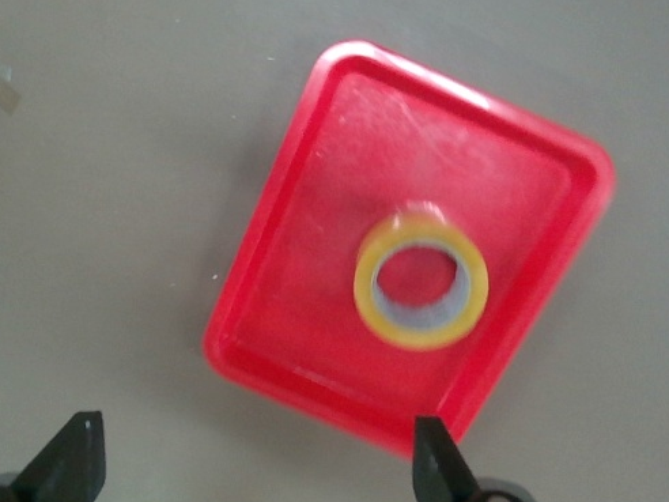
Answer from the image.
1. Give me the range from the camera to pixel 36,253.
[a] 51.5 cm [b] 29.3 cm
[a] 51.5 cm
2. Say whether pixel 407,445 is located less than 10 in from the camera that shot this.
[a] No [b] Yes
[a] No
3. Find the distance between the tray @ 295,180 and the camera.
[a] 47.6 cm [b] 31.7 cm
[a] 47.6 cm
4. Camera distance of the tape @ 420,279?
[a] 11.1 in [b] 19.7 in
[b] 19.7 in
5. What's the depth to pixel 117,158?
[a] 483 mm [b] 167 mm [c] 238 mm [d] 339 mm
[a] 483 mm
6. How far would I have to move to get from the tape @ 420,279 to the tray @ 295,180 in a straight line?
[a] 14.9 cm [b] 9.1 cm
[a] 14.9 cm
